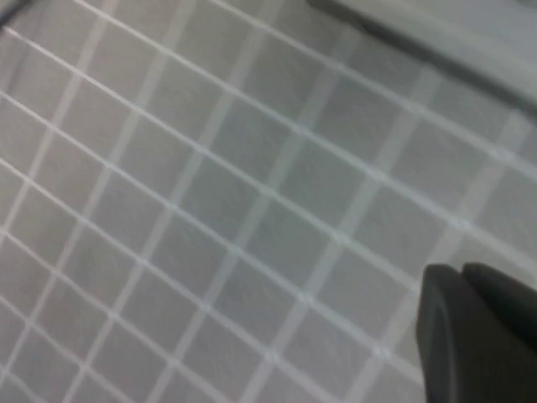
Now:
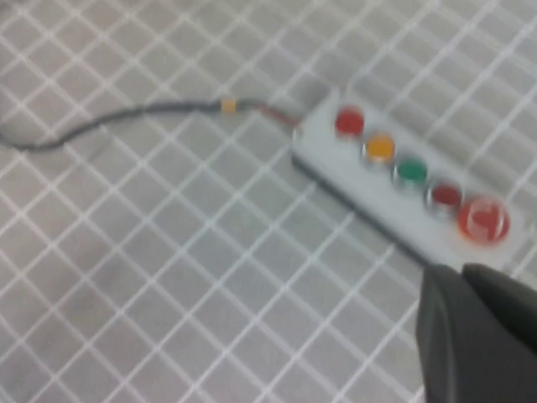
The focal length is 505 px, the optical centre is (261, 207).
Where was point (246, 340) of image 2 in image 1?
[299, 329]
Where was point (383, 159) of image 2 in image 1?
out of view
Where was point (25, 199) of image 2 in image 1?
out of view
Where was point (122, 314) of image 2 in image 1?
[117, 318]
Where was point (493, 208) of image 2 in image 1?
out of view
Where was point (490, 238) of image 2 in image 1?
out of view
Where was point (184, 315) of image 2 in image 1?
[199, 307]
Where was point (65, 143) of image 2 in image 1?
out of view
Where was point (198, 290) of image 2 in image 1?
[209, 262]
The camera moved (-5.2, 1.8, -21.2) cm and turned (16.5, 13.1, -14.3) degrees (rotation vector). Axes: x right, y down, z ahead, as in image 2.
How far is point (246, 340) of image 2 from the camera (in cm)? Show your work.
Same point in image 1: (299, 329)
Lens distortion: small
With the camera's turn undone = (299, 329) rotated by (-16.5, -13.1, 14.3) degrees = (125, 493)
Disparity in y = 493 - 340 = 153 px
Pixels from centre = 493 - 207 = 286 px
Depth = (focal length * move down - pixels from centre * move ahead) / disparity = (505 * 1.8 - 286 * (-21.2)) / 153 = (909 - (-6063.2)) / 153 = 6972.2 / 153 = 45.6 cm
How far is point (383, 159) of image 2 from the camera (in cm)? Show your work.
Same point in image 1: out of view, so can't triangulate
Depth by eye ≈ 42.7 cm
